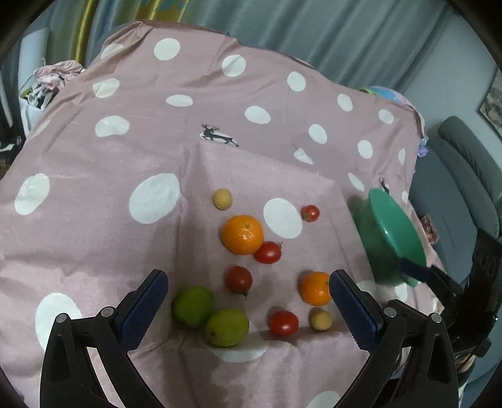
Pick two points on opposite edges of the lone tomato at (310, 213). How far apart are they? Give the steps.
True span ~ 3.2 cm
Edges: (300, 213), (320, 213)
Span in pixels = 320 - 300 = 20 px
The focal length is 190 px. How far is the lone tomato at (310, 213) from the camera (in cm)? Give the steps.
Distance from the camera = focal length * true span / span in pixels = 190 * 3.2 / 20 = 30.4 cm
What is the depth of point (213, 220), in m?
0.238
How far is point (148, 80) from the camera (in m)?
0.350
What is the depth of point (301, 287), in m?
0.215
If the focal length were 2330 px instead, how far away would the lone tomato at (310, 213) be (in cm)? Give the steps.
Distance from the camera = focal length * true span / span in pixels = 2330 * 3.2 / 20 = 372.8 cm
